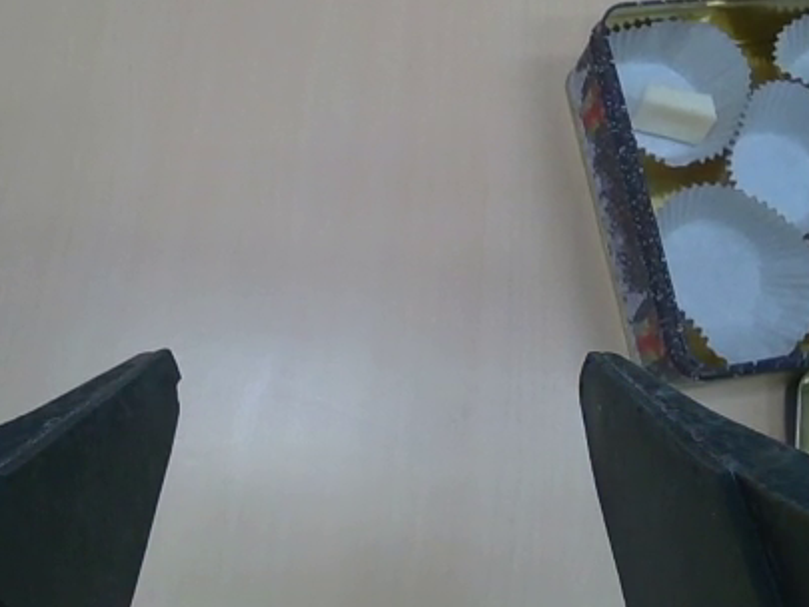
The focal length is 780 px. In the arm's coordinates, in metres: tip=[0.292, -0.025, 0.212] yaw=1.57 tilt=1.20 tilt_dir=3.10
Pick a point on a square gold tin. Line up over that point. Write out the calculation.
Square gold tin: at (628, 222)
Spot straight below the gripper: (359, 461)
Offset right in the image ≈ 0.115 m
Offset up in the image ≈ 0.098 m
Image right, in the arm's axes = (cos(yaw), sin(yaw)) = (cos(1.57), sin(1.57)) = (0.001, 1.000)
Image up, in the arm's axes = (-sin(yaw), cos(yaw)) = (-1.000, 0.001)
Move = offset right * image right + offset up * image up = 0.115 * (0.001, 1.000) + 0.098 * (-1.000, 0.001) = (-0.098, 0.115) m
New position = tip + move = (0.292, -0.025) + (-0.098, 0.115) = (0.194, 0.090) m
Distance to move = sqrt((-0.098)^2 + 0.115^2) = 0.151 m
Lined up before the move (within 0.02 m)? 0.151 >= 0.02, so no
